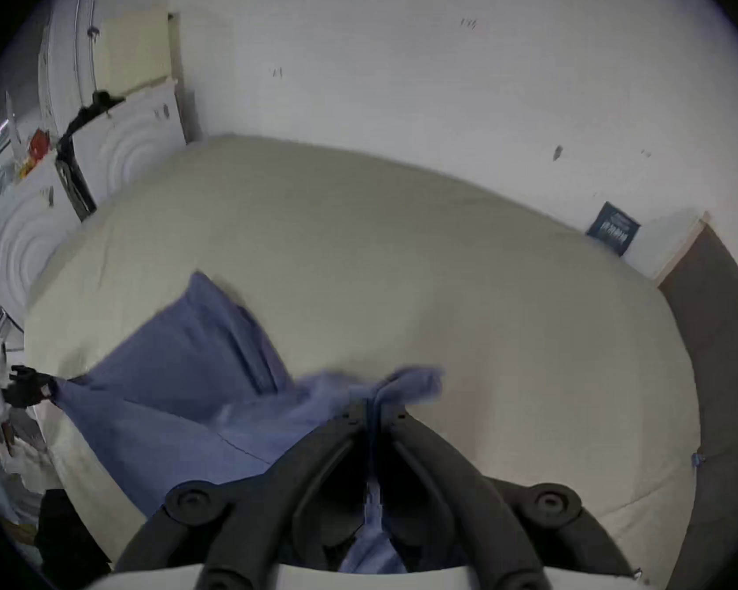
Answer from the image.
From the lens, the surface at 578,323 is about 349 millimetres away.
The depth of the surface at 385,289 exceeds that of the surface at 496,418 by 116 millimetres.
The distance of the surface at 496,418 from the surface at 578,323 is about 261 millimetres.
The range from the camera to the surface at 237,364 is 260 millimetres.
